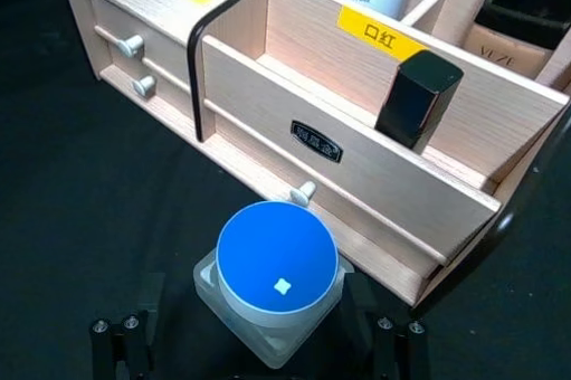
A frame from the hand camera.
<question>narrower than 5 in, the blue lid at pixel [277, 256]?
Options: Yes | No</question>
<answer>Yes</answer>
